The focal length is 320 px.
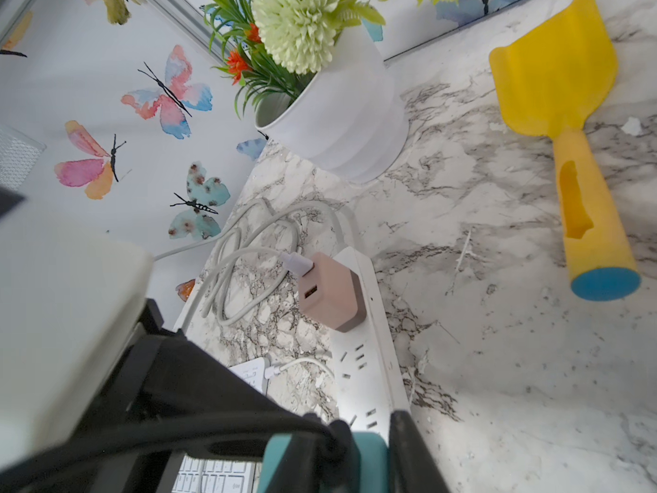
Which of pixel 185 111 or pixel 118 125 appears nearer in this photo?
pixel 118 125

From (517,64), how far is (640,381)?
0.698 feet

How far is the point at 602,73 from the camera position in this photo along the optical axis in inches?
7.48

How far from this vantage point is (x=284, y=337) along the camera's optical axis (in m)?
0.34

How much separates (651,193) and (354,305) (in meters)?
0.18

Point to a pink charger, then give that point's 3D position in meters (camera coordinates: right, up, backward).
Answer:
(329, 292), at (0.002, -0.029, -0.211)

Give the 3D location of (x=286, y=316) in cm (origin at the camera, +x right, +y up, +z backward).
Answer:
(-4.5, -7.2, -35.2)

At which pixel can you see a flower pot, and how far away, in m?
(332,117), 0.267 m

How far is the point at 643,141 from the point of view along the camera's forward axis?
0.549ft

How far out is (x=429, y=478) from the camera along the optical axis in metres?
0.07

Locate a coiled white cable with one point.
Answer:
(244, 265)

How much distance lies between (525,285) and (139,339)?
19.4cm

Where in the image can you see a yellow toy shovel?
(558, 68)

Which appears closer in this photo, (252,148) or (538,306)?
(538,306)

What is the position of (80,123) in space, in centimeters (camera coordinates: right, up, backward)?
(-41.6, 19.2, -56.3)

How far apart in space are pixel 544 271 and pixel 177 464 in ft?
0.66

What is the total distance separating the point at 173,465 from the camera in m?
0.12

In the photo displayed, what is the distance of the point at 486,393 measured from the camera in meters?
0.17

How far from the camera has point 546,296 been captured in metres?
0.17

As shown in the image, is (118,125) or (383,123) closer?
(383,123)

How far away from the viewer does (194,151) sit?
0.66 m
